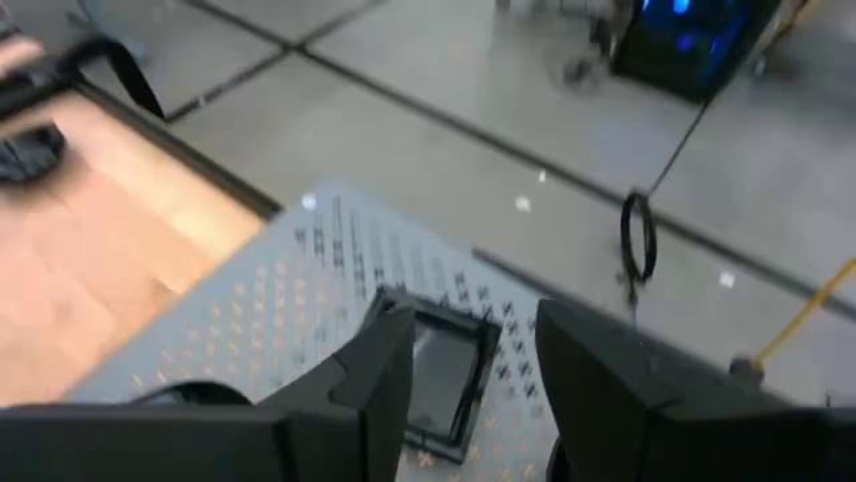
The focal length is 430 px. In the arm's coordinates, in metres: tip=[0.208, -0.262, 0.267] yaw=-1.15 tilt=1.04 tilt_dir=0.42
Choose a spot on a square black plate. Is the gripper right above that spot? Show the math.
Square black plate: at (448, 368)
Spot straight below the gripper: (454, 425)
Error right in the image ≈ -0.002 m
Error up in the image ≈ 0.023 m
Image right, in the arm's axes = (cos(yaw), sin(yaw)) = (cos(-1.15), sin(-1.15)) = (0.408, -0.913)
Image up, in the arm's axes = (-sin(yaw), cos(yaw)) = (0.913, 0.408)
Move = error right × image right + error up × image up = -0.002 × (0.408, -0.913) + 0.023 × (0.913, 0.408) = (0.020, 0.011) m
New position = tip + move = (0.208, -0.262) + (0.020, 0.011) = (0.228, -0.251) m
Distance to move = √(0.020² + 0.011²) = 0.023 m
Lined up (within 0.02 m)? 0.023 ≥ 0.02, so no
